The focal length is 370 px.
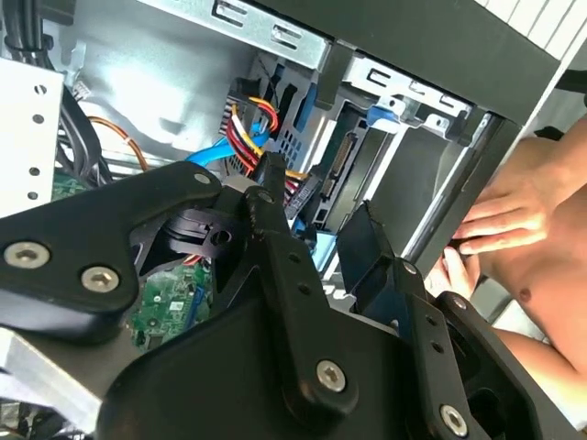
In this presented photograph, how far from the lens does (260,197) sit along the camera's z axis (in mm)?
113

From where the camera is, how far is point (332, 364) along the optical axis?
0.214ft

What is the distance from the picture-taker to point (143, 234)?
83 millimetres

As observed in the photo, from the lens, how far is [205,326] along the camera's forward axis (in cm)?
6.8

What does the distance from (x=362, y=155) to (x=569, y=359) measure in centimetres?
66.7

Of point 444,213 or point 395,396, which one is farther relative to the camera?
point 444,213

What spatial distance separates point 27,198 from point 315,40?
12.3 cm

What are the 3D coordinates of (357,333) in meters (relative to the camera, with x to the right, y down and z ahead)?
(0.015, 0.027, 0.084)

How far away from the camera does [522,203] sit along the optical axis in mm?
440

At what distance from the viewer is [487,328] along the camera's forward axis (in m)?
0.108

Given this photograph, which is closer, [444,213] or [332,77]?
[332,77]

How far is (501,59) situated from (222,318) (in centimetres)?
17.9

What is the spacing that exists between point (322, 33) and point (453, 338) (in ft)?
0.377

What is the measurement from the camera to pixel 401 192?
25.0cm

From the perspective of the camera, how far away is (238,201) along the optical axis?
0.112 m

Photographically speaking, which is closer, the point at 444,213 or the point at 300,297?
the point at 300,297

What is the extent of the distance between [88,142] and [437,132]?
0.181 m

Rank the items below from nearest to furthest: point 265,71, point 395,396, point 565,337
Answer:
1. point 395,396
2. point 265,71
3. point 565,337

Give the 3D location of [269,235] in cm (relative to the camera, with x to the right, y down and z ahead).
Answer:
(-0.6, 0.4, 9.2)

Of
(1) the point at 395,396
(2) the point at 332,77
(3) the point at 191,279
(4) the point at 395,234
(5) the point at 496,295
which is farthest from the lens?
(5) the point at 496,295

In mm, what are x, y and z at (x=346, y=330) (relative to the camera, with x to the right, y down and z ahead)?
(12, 26, 83)

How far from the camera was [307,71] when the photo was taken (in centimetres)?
21.5

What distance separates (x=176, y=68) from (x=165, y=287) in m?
0.206
